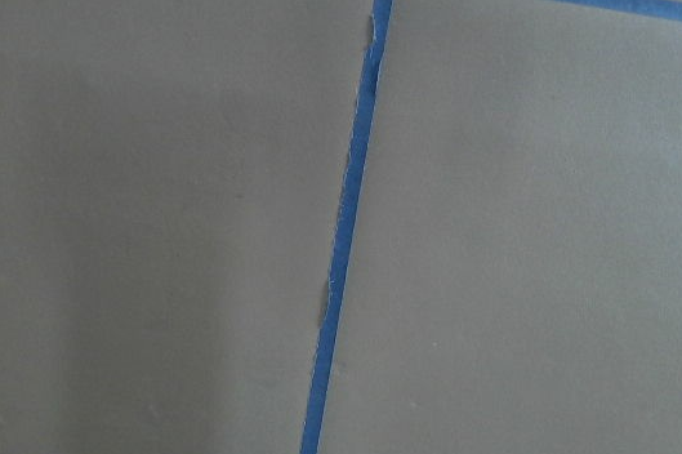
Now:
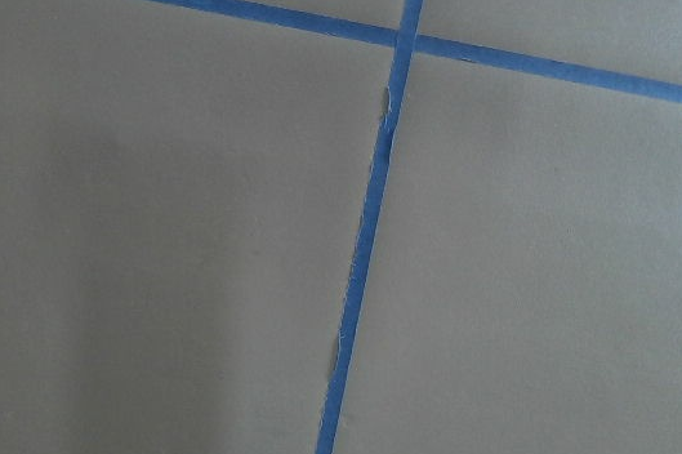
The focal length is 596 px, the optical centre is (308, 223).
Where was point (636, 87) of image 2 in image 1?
[636, 6]
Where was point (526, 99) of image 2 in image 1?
[519, 23]
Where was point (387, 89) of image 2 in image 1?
[371, 17]
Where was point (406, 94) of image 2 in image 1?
[392, 22]
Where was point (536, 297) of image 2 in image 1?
[535, 233]
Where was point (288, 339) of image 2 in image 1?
[275, 286]
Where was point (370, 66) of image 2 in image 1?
out of view
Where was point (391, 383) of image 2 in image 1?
[384, 328]
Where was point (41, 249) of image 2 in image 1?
[16, 199]
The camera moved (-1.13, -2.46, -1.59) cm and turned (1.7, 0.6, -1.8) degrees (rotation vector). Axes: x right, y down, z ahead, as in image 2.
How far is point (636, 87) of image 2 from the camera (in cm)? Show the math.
Same point in image 1: (636, 6)
Lens distortion: small
With the camera's turn undone = (636, 6) rotated by (-1.7, -0.6, 1.8) degrees = (631, 37)
Shift in y = 37 − 87 = -50 px
Pixels from centre = 37 − 223 = -186 px
Depth = (focal length × move down − pixels from centre × move ahead) / shift = (596 × (-2.46) − (-186) × (-1.59)) / (-50) = (-1466.16 − 295.74) / (-50) = -1761.9 / (-50) = 35.2 cm
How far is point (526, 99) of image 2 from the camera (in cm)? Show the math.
Same point in image 1: (519, 23)
Lens distortion: small
With the camera's turn undone = (519, 23) rotated by (-1.7, -0.6, 1.8) degrees = (516, 50)
Shift in y = 50 − 99 = -49 px
Pixels from centre = 50 − 223 = -173 px
Depth = (focal length × move down − pixels from centre × move ahead) / shift = (596 × (-2.46) − (-173) × (-1.59)) / (-49) = (-1466.16 − 275.07) / (-49) = -1741.23 / (-49) = 35.5 cm
